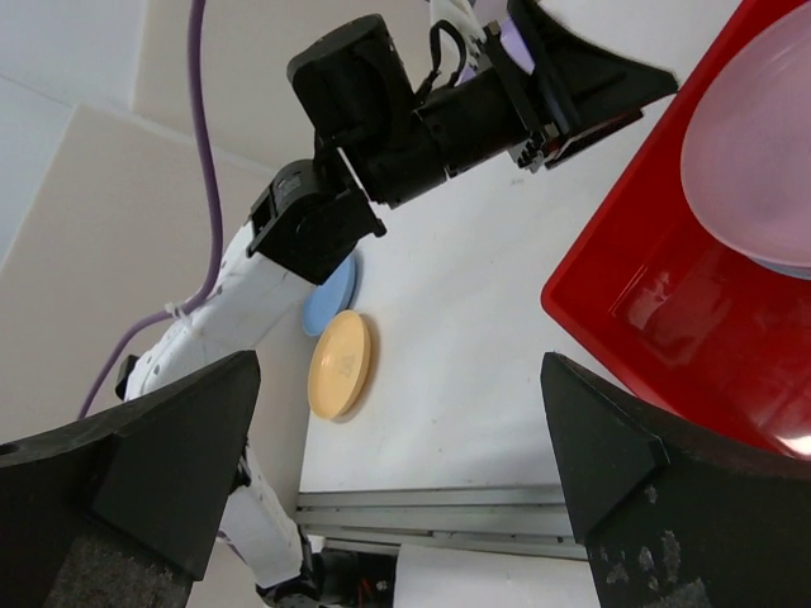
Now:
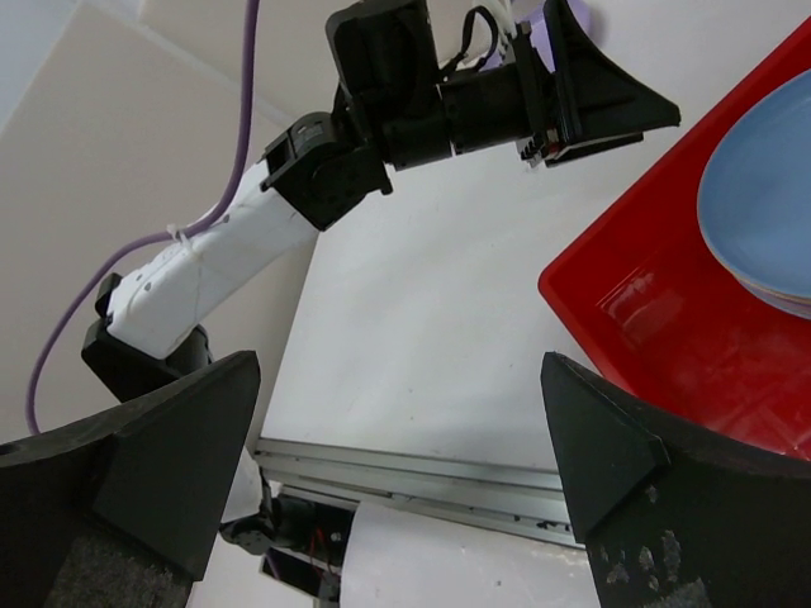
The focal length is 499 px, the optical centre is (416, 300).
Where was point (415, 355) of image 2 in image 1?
[434, 385]
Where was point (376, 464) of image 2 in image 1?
[413, 503]
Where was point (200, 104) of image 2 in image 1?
[199, 178]
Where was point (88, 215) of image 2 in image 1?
[106, 300]
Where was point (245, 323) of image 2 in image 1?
[270, 380]
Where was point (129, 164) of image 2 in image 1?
[139, 245]
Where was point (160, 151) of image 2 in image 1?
[166, 228]
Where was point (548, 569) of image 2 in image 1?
hidden
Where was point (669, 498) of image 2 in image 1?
on the gripper
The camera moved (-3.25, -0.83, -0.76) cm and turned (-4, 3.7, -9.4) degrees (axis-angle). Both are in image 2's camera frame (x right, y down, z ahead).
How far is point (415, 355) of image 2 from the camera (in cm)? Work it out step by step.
In image 1: (434, 385)
Lens distortion: small
Corrected for the turn = (434, 385) rotated by (4, -3.7, 9.4) degrees = (391, 349)
Shift in x = 391 - 415 = -24 px
Pixels from centre = 391 - 416 = -25 px
Depth = (focal length * move right - pixels from centre * move ahead) / shift = (499 * (-3.25) - (-25) * (-0.76)) / (-24) = (-1621.75 - 19) / (-24) = -1640.75 / (-24) = 68.4 cm
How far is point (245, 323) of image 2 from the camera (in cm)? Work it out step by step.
In image 1: (270, 380)
Lens distortion: small
Corrected for the turn = (270, 380) rotated by (4, -3.7, 9.4) degrees = (227, 318)
Shift in x = 227 - 245 = -18 px
Pixels from centre = 227 - 416 = -189 px
Depth = (focal length * move right - pixels from centre * move ahead) / shift = (499 * (-3.25) - (-189) * (-0.76)) / (-18) = (-1621.75 - 143.64) / (-18) = -1765.39 / (-18) = 98.1 cm
